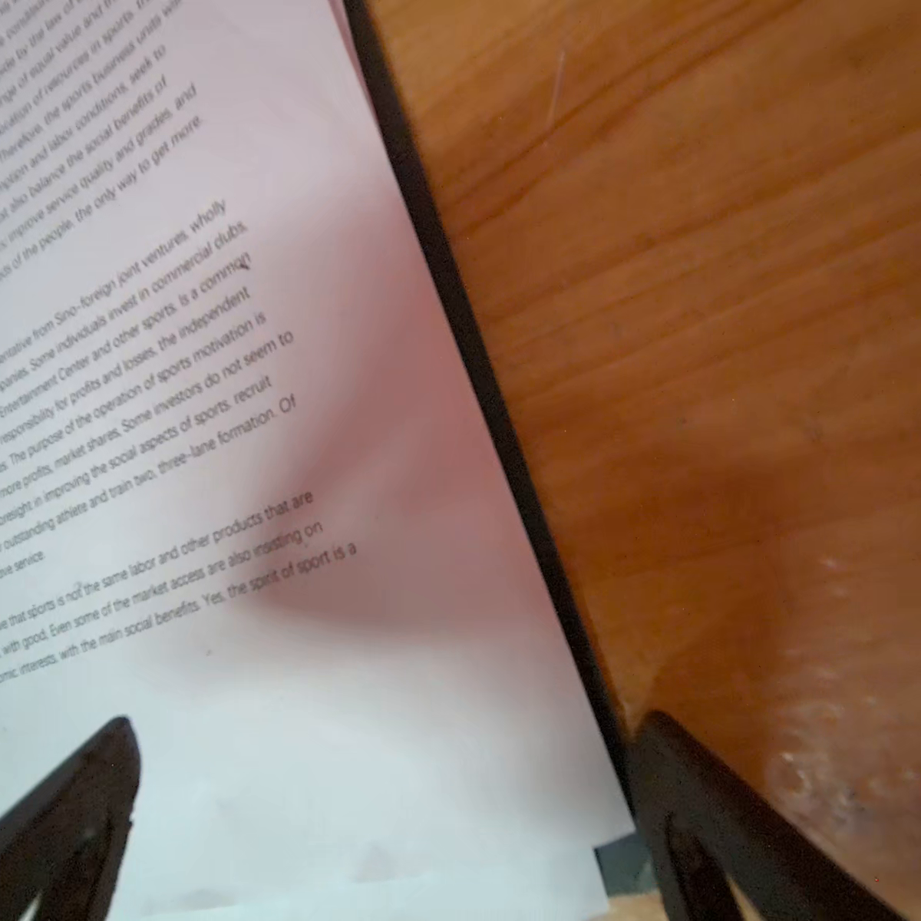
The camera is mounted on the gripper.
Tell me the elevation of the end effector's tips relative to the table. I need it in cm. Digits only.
1.8

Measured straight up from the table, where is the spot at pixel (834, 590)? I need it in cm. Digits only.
0.0

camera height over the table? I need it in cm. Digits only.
10.5

